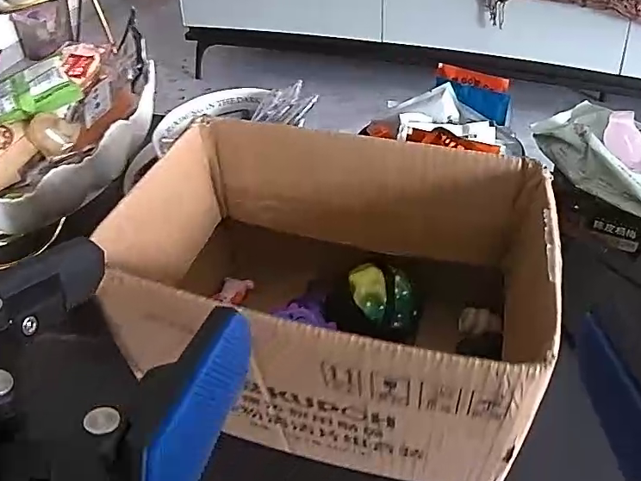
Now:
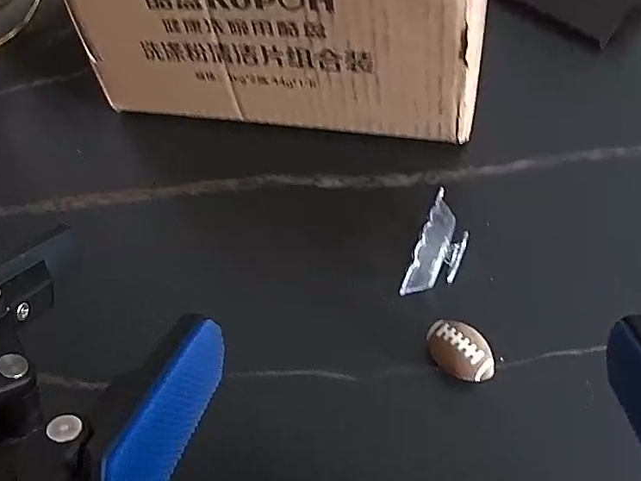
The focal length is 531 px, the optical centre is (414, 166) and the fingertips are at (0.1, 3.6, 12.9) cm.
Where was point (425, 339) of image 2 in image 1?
out of view
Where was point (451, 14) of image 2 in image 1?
[501, 442]
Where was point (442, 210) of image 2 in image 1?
out of view
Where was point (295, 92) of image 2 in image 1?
[346, 453]
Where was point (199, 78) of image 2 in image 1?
[252, 423]
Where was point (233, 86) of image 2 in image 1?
[285, 437]
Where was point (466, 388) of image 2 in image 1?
out of view
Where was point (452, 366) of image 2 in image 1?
out of view
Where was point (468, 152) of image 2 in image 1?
out of view
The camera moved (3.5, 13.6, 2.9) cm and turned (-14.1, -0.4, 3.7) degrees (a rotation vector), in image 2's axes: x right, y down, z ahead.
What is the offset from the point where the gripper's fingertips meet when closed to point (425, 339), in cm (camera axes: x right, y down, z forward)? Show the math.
Match in image 1: out of view, so can't triangulate
Depth ≈ 22.1 cm
Right of the camera ≈ 0.5 cm
Down from the camera ≈ 7.5 cm
Offset = (right, down, depth) − fingertips = (0.5, 7.5, 22.1) − (0.1, 3.6, 12.9) = (0.4, 3.9, 9.2) cm
Between the fingers? no
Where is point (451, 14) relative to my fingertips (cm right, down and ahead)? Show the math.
Match in image 1: (501, 442)
Lens distortion: too large to triangulate
Depth ≈ 22.4 cm
Right of the camera ≈ 1.6 cm
Down from the camera ≈ -6.6 cm
Offset = (right, down, depth) − fingertips = (1.6, -6.6, 22.4) − (0.1, 3.6, 12.9) = (1.5, -10.2, 9.5) cm
Between the fingers? no
